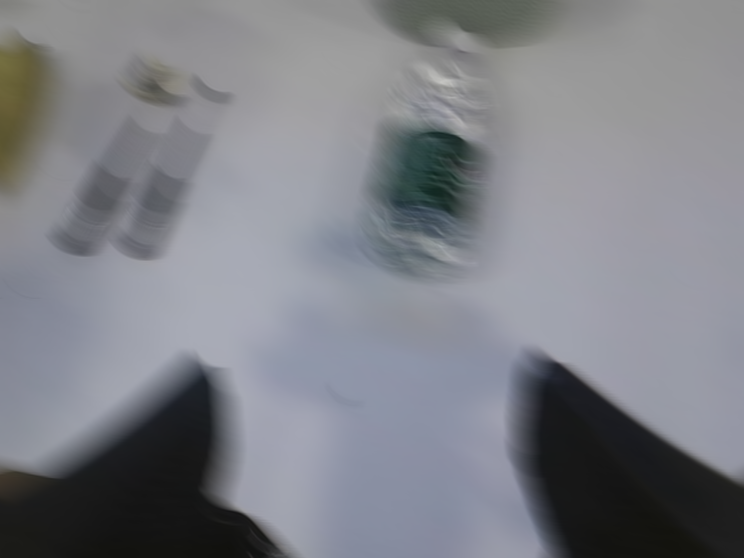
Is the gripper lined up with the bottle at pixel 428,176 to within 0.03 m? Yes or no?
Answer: No
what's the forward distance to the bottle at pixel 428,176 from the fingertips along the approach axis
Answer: 0.234 m
